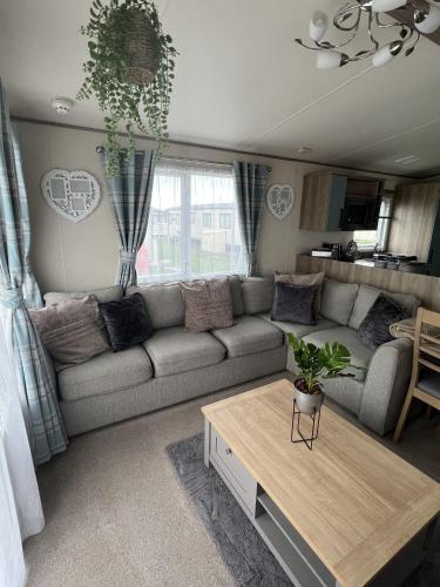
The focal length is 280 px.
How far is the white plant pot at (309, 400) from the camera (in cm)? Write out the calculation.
Edges: (294, 385), (319, 410)
Real size ≈ 16.8 cm
Apparent size = √((319 − 294)² + (410 − 385)²) = 35 px
Distance from the camera = focal length × real size / apparent size = 280 × 16.8 / 35 = 134.4 cm
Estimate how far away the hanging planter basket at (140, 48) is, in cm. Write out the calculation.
Edges: (142, 11), (142, 86)
Real size ≈ 27.6 cm
Apparent size = 86 − 11 = 75 px
Distance from the camera = focal length × real size / apparent size = 280 × 27.6 / 75 = 103.0 cm
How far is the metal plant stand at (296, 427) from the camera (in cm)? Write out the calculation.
Edges: (294, 398), (310, 450)
Real size ≈ 28.5 cm
Apparent size = √((310 − 294)² + (450 − 398)²) = 54 px
Distance from the camera = focal length × real size / apparent size = 280 × 28.5 / 54 = 147.8 cm
